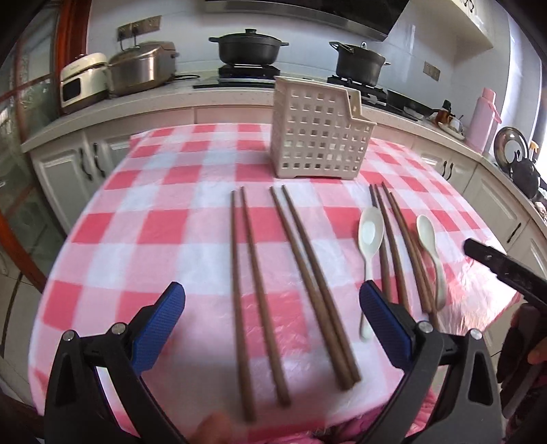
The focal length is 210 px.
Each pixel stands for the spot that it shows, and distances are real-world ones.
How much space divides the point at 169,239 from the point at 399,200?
352mm

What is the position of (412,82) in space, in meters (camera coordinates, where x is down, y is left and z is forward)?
(-0.933, -0.911, 0.916)

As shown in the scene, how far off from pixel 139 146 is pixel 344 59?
0.803 m

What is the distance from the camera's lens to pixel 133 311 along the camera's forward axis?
0.145 metres

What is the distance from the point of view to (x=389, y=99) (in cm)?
91.5

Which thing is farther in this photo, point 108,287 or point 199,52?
point 199,52

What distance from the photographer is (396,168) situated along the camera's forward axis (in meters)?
0.422

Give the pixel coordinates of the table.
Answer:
(161, 236)

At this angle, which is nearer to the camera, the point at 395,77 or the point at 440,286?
the point at 440,286

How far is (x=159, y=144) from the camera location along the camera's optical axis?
398 millimetres

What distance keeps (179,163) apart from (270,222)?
21.0cm

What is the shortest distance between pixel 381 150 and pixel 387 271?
427 millimetres

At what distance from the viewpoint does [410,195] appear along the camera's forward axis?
1.103 ft

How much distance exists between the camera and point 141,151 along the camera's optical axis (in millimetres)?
369

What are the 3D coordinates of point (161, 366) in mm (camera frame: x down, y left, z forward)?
(108, 84, 117)

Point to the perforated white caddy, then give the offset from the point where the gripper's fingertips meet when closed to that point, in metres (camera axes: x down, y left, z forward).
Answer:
(318,140), offset (-0.155, -0.065, 0.148)

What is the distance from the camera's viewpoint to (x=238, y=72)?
0.582 m

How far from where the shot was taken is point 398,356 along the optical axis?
0.064m

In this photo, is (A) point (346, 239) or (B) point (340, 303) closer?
(B) point (340, 303)
